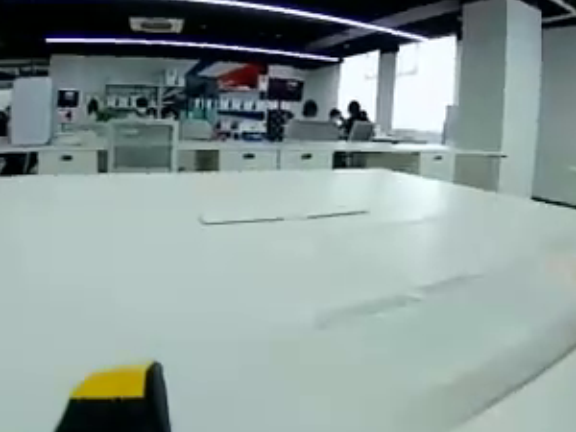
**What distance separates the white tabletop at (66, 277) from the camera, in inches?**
roughly 14.5 in

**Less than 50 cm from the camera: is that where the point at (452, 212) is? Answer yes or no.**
no

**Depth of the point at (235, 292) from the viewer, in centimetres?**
roughly 36.3 cm

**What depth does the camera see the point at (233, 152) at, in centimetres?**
roughly 256.4 cm

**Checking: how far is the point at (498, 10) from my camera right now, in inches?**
roughly 143.8 in

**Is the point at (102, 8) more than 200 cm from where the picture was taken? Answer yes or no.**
yes

